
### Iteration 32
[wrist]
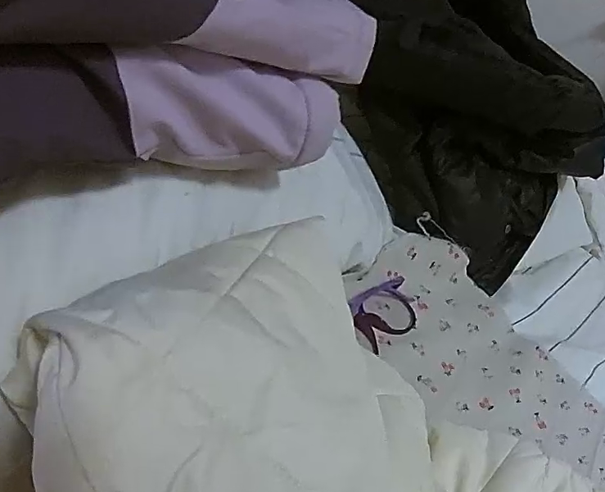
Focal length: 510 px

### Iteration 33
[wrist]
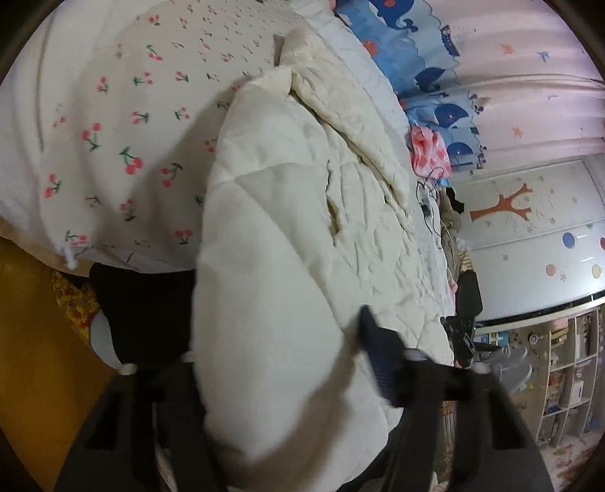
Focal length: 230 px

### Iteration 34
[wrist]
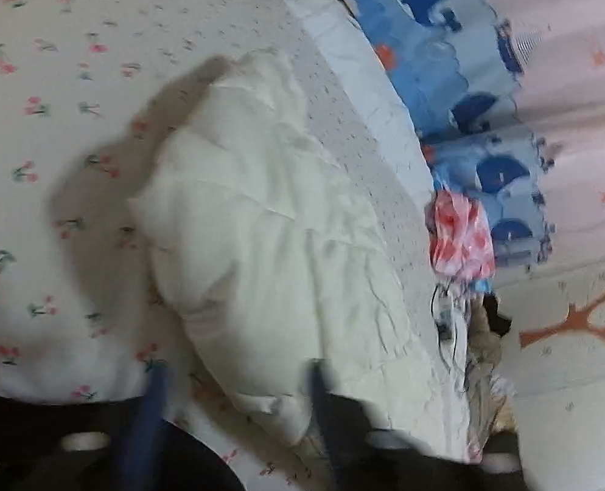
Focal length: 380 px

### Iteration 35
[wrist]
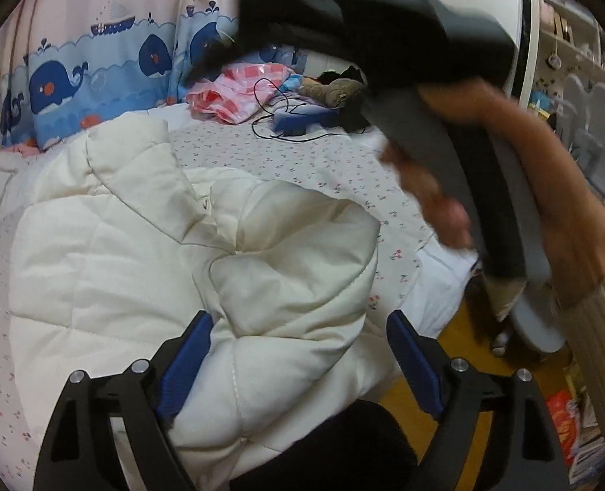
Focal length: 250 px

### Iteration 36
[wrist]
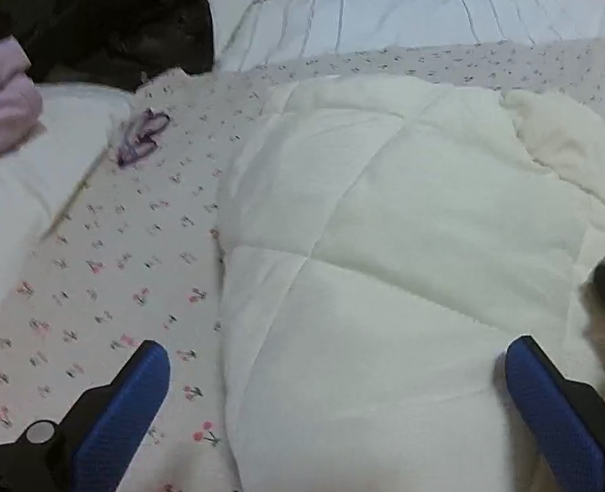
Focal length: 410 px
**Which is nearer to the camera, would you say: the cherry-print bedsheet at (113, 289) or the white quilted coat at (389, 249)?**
The white quilted coat.

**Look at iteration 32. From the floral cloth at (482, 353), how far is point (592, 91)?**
284 mm.

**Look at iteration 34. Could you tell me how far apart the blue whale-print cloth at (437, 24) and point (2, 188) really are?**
1219 mm.

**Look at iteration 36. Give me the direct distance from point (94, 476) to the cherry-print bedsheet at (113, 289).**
274 mm.

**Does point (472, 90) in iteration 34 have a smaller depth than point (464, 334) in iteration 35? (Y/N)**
N.

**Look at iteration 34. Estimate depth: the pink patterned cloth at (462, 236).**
1129 mm.

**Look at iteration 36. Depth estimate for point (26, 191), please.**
353 mm.

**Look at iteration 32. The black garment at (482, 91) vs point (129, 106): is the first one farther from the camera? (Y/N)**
Y.

